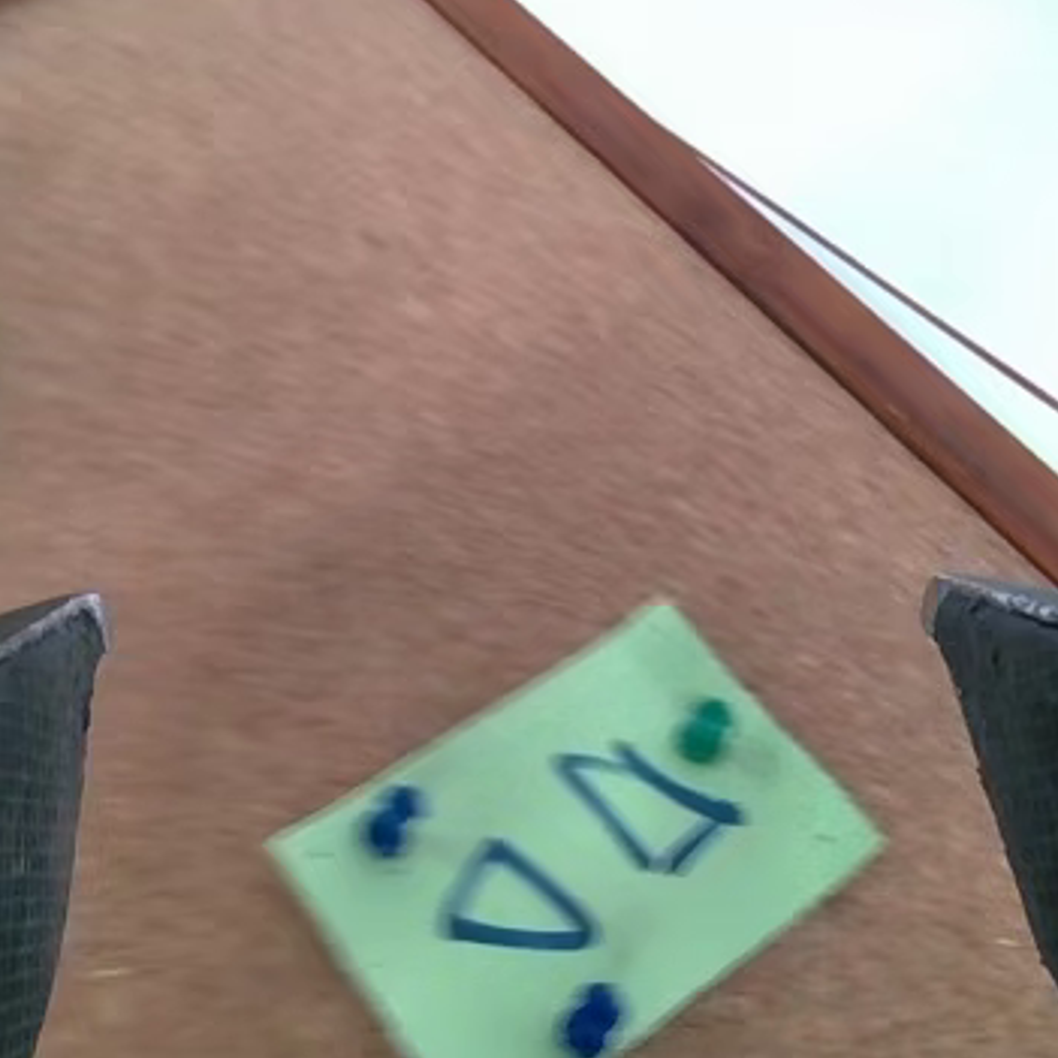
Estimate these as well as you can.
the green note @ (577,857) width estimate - 5.2 cm.
